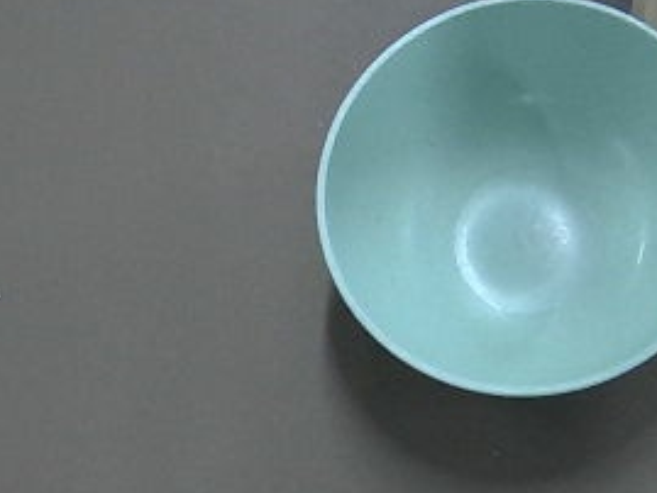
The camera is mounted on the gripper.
**Question:** Any idea how far the surface at x=23, y=330 is from the surface at x=245, y=318? [mm] Just the number.
**Answer:** 88

**Question:** Of the surface at x=333, y=50 and the surface at x=614, y=106, which one is farther from the camera?
**Answer:** surface at x=333, y=50

**Question:** Camera-to-surface at x=194, y=289 range? [mm] Just the number.
**Answer:** 435

**Question:** how far away is the surface at x=23, y=330 from the camera in this shot
[mm] Just the number.
**Answer:** 444

**Question:** i need the depth for the surface at x=245, y=318
[mm] Just the number.
**Answer:** 427

**Question:** If you stretched a string from the surface at x=333, y=50 straight to the surface at x=614, y=106, how long would it be? [mm] Just the number.
**Answer:** 118

**Question:** Tell me the distance between the camera and the surface at x=221, y=367. [mm] Just the number.
**Answer:** 423

